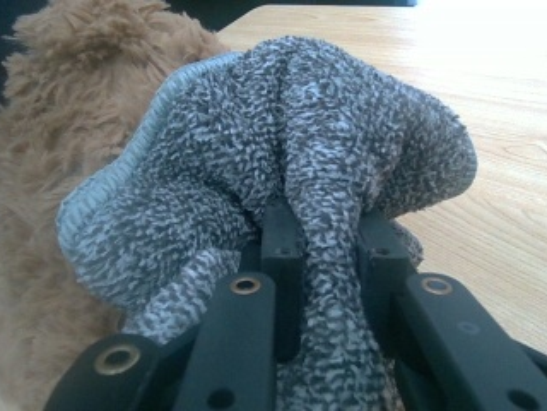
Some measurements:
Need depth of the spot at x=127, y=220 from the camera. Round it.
9 cm

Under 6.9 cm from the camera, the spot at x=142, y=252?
no

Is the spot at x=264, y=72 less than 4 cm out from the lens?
no

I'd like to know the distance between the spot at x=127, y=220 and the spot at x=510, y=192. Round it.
22 cm

